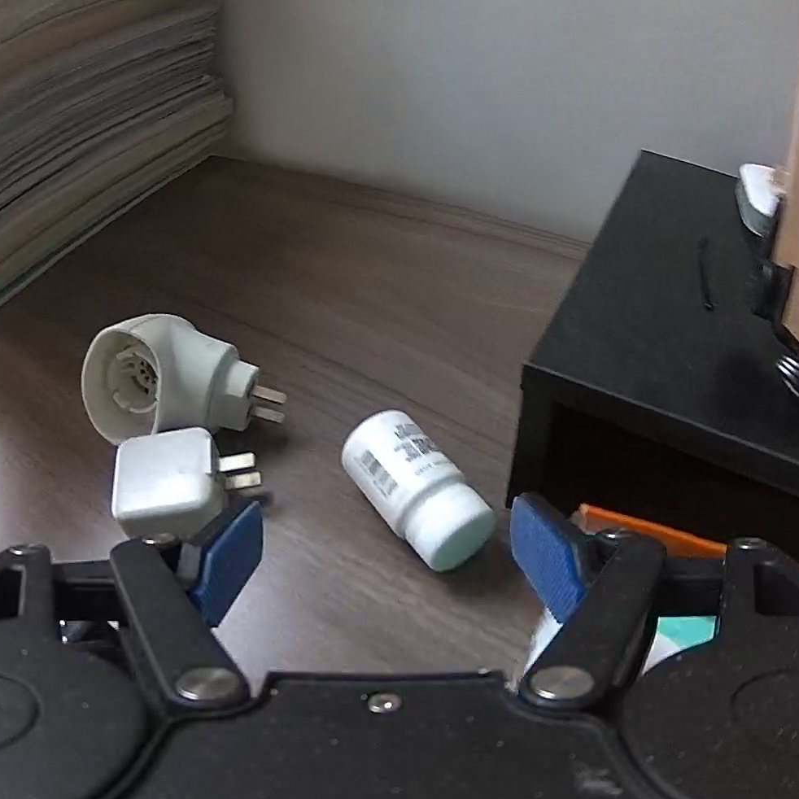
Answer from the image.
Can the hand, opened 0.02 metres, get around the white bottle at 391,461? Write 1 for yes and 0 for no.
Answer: 0
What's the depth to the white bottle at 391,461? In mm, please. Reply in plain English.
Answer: The estimated depth of the white bottle at 391,461 from the camera is 213 millimetres.
